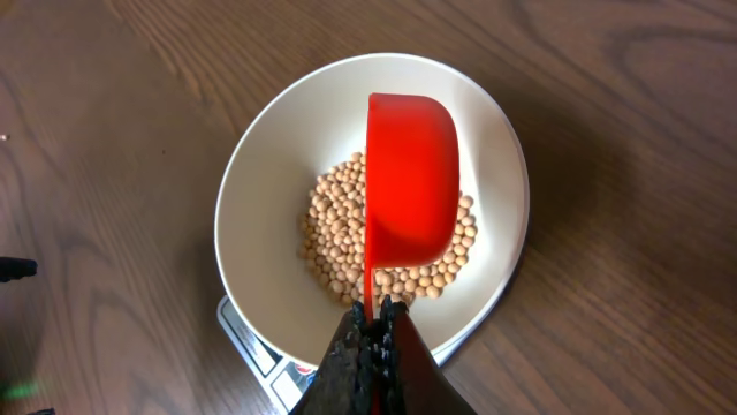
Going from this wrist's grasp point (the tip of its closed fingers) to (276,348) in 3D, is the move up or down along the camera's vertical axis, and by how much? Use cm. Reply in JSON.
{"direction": "down", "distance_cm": 3.4}

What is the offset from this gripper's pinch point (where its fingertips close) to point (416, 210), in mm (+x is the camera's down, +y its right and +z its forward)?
(-34, 14, 6)

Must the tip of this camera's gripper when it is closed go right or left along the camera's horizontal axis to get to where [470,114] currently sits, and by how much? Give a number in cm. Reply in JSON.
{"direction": "right", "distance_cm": 5.5}

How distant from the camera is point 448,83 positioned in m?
0.193

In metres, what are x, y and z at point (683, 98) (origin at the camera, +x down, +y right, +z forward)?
(-0.070, 0.210, 0.244)

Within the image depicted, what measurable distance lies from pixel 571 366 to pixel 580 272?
0.187ft

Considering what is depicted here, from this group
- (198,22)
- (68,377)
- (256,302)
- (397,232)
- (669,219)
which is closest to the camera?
(397,232)

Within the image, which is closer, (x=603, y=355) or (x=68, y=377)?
(x=603, y=355)

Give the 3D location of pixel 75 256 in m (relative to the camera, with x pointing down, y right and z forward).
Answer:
(0.055, -0.312, 0.399)

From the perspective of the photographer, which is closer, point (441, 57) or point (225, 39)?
point (441, 57)

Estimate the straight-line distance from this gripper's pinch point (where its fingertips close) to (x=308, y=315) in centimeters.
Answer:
13.0

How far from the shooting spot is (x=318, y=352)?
184 mm

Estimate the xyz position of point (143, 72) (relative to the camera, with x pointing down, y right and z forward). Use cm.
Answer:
(-16.1, -26.8, 44.8)

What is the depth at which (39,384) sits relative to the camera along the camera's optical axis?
366 millimetres

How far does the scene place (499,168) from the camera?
0.620 ft

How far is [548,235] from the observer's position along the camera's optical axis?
9.78 inches

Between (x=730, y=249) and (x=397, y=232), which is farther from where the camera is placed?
(x=730, y=249)

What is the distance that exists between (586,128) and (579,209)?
0.193ft

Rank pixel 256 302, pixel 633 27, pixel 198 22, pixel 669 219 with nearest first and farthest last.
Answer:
pixel 256 302 < pixel 669 219 < pixel 633 27 < pixel 198 22

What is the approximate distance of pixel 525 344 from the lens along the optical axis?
0.235 metres

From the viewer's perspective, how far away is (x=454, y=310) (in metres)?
0.193

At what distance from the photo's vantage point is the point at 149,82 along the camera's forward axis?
0.438 m

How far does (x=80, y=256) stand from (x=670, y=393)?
514 millimetres

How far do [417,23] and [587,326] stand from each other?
0.274 metres

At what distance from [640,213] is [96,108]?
0.570 m

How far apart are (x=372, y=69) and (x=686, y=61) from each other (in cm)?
21.6

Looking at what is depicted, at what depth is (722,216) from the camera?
22.0 cm
